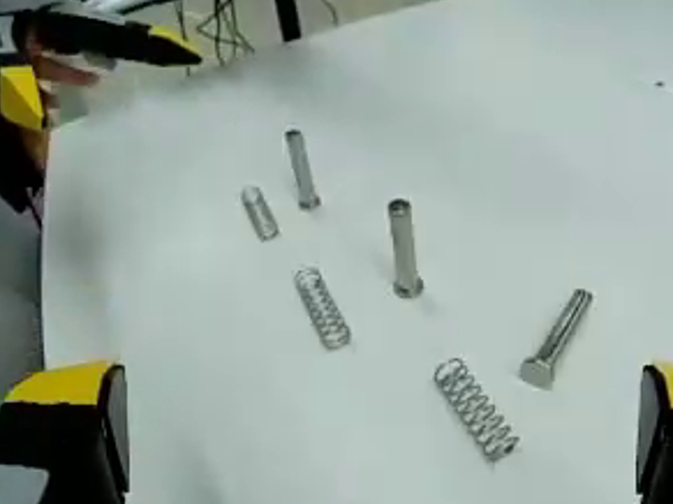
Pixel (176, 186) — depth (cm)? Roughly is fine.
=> 42 cm
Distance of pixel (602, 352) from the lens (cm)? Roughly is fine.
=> 22 cm
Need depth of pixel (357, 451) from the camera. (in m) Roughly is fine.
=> 0.21 m
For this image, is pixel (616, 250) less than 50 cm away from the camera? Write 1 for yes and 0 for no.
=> 1
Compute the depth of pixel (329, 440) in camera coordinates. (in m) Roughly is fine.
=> 0.21 m
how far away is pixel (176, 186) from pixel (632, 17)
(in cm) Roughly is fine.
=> 74 cm
